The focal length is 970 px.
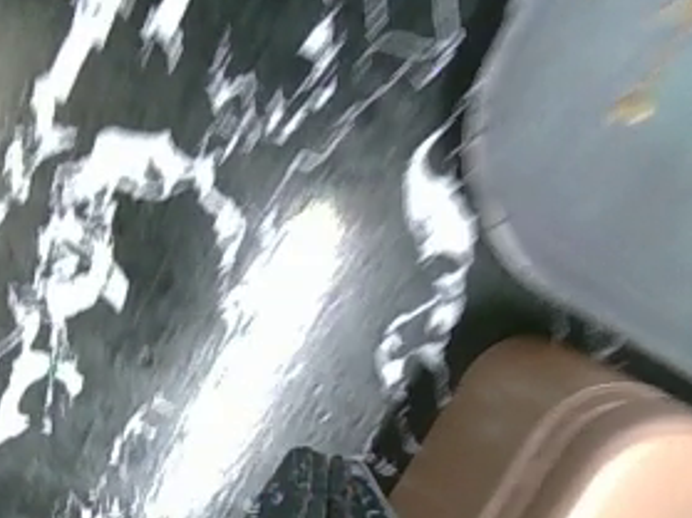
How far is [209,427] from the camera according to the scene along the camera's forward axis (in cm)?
25.7

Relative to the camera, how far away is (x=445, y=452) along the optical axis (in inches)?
10.07

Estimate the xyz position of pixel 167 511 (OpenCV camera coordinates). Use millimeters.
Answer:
(-49, 69, 258)

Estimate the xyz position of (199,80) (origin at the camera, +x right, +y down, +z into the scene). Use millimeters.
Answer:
(-36, -44, 243)

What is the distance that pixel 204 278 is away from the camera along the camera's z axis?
25.1 centimetres

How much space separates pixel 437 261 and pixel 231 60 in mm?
75

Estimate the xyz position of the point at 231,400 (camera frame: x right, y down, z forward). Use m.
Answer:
(-0.031, 0.038, 0.257)

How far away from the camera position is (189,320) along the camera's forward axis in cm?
25.1

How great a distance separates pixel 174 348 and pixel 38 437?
0.138 feet

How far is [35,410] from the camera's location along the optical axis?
0.808 ft

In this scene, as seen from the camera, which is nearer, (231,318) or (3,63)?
(3,63)

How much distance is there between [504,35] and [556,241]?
0.06m

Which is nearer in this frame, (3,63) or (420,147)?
(3,63)

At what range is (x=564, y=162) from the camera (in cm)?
26.2

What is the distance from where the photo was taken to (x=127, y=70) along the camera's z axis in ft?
0.79

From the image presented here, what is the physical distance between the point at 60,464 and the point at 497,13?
163mm

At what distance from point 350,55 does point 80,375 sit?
107 millimetres

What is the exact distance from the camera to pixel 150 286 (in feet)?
0.81

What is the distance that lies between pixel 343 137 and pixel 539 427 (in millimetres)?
89

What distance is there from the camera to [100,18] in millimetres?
236

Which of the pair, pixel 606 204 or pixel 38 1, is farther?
pixel 606 204
